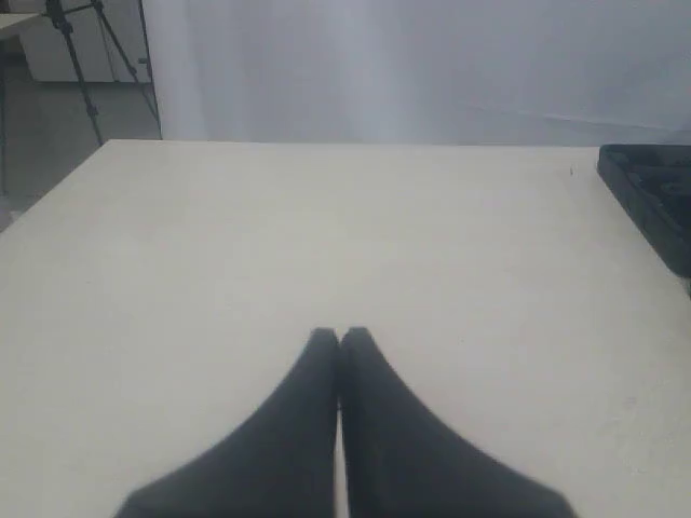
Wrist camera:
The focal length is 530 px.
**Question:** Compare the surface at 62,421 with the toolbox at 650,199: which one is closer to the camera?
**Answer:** the surface at 62,421

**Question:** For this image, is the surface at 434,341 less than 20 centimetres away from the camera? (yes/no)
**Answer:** no

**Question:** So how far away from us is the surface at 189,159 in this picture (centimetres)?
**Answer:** approx. 65.1 centimetres

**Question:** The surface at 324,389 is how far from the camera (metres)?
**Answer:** approx. 0.086 metres

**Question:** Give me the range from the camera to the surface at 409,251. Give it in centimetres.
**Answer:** approx. 47.3 centimetres

